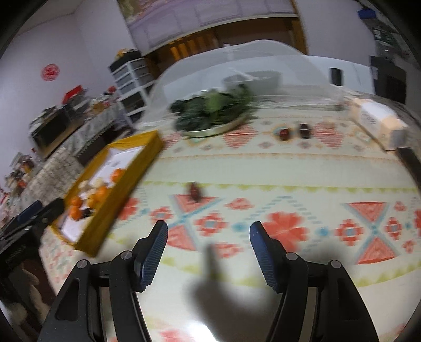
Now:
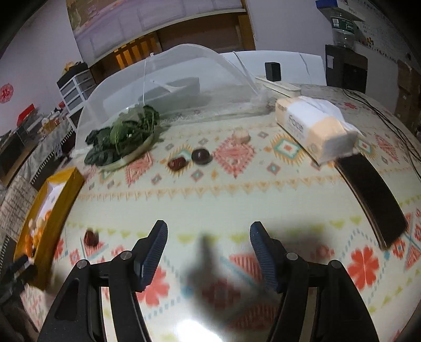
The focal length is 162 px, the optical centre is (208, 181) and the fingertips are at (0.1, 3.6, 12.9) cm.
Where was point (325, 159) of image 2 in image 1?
[390, 147]
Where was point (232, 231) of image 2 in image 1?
[347, 185]
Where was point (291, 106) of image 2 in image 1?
[364, 105]
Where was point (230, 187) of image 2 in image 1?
[335, 156]
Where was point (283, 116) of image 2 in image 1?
[357, 112]
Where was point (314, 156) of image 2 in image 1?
[384, 144]
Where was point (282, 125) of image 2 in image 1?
[357, 119]
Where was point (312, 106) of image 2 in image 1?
[379, 106]
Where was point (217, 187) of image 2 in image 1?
[326, 154]
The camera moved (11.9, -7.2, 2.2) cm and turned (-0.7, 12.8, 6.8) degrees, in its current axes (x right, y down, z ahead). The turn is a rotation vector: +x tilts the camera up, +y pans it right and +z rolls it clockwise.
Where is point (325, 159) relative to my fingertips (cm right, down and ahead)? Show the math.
In image 1: (390, 147)
Lens distortion: too large to triangulate
Estimated depth ≈ 19.0 cm
Right of the camera ≈ 17.2 cm
Down from the camera ≈ -3.3 cm
From the fingertips = (right, down, depth) − fingertips = (17.2, -3.3, 19.0) − (0.1, 3.6, 12.9) = (17.1, -6.9, 6.1) cm
Is that point where the fingertips would close? no
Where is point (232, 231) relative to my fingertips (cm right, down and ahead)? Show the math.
In image 1: (347, 185)
Lens distortion: too large to triangulate
Estimated depth ≈ 17.3 cm
Right of the camera ≈ 2.7 cm
Down from the camera ≈ 5.5 cm
From the fingertips = (right, down, depth) − fingertips = (2.7, 5.5, 17.3) − (0.1, 3.6, 12.9) = (2.6, 1.9, 4.4) cm
Is that point where the fingertips would close? no
